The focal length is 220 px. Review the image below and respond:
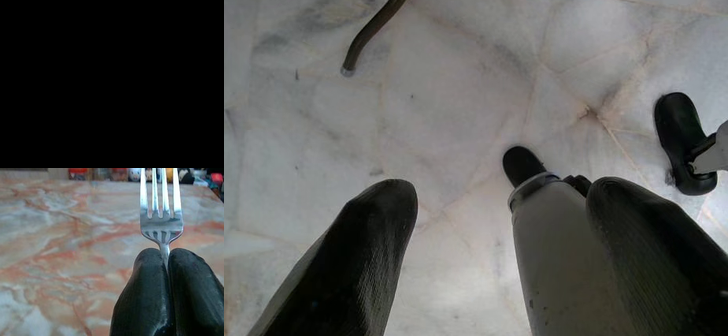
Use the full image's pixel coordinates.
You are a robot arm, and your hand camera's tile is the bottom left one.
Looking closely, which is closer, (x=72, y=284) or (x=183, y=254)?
(x=183, y=254)

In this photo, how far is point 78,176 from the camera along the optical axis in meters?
1.321

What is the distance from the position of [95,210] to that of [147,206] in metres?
0.395

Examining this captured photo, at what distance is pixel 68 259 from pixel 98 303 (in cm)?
11.0

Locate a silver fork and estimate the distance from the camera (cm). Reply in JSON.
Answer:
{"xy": [161, 225], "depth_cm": 12.0}

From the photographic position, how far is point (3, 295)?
0.863 feet

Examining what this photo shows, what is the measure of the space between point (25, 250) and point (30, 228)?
0.288 ft

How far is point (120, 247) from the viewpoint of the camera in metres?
0.359

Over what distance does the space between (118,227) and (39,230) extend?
149 mm

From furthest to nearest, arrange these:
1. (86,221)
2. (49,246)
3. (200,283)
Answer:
(86,221) → (49,246) → (200,283)

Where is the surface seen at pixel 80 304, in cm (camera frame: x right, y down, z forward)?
(-3.4, 5.9, 24.6)

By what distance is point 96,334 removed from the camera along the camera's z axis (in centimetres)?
20.8

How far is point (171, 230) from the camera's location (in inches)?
4.60

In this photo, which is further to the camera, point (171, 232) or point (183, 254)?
point (171, 232)

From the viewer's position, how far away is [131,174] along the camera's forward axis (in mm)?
1499

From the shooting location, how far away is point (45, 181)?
2.680ft

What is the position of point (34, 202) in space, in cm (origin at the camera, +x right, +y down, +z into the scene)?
(-19.7, -12.5, 58.5)

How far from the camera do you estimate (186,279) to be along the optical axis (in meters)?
0.069
